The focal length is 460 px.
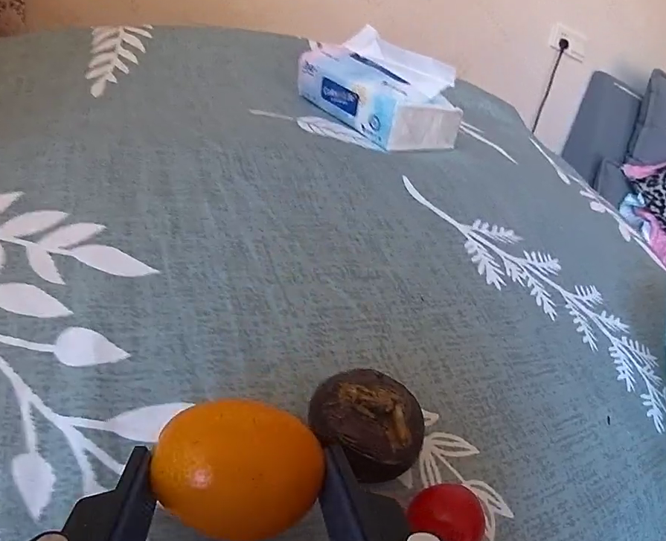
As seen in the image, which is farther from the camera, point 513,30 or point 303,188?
point 513,30

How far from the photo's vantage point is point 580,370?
225mm

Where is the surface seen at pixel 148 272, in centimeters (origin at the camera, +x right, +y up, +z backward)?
(-8.0, 0.0, -18.8)

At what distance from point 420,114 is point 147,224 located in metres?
0.23

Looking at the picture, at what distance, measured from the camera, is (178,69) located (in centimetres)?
38.0

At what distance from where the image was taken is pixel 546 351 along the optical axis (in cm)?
22.8

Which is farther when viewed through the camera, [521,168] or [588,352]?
[521,168]

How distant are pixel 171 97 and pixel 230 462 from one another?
0.32 metres

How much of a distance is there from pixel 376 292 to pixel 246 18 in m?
1.00

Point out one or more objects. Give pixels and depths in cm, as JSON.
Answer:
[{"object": "leaf-print tablecloth", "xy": [167, 236], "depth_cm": 21.0}, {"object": "small red fruit", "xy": [446, 515], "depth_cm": 12.1}, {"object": "orange", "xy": [238, 469], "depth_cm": 9.4}, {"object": "dark brown round fruit", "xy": [366, 423], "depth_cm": 13.5}]

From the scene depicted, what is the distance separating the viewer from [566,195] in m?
0.42

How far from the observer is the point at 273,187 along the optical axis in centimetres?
26.5

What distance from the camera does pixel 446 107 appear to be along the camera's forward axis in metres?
0.36

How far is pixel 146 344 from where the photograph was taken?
15.9 centimetres

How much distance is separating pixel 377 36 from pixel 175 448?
412mm

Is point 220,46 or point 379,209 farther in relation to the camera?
point 220,46

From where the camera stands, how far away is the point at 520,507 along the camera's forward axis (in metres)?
0.15

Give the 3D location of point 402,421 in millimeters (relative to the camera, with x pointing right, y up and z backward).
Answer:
(24, -47, -140)
